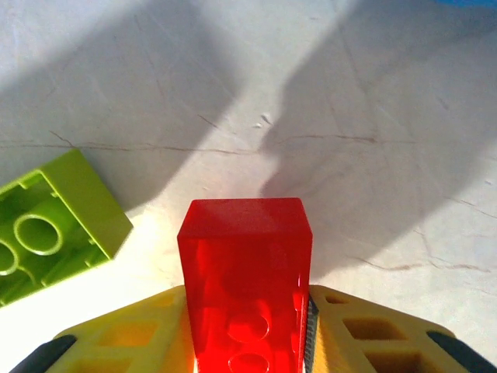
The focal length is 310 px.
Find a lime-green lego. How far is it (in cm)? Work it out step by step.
Pixel: (64, 224)
Opposite edges: (21, 177), (71, 275)
Size in the image = √((71 − 21)² + (275 − 177)²) = 110 px
Actual size ≈ 3.2 cm
Distance = focal length × actual size / size in the image = 310 × 3.2 / 110 = 9.0 cm
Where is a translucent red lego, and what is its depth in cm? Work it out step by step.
Pixel: (245, 248)
Opposite edges: (185, 285), (307, 285)
Size in the image = 307 − 185 = 122 px
Actual size ≈ 3.0 cm
Distance = focal length × actual size / size in the image = 310 × 3.0 / 122 = 7.6 cm
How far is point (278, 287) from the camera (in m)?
0.075
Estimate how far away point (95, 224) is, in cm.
8.6
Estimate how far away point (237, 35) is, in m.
0.085
